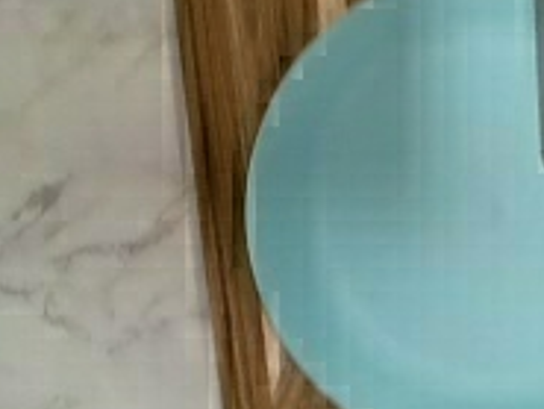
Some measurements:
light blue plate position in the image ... (469, 298)
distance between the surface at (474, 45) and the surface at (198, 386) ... 0.231 metres
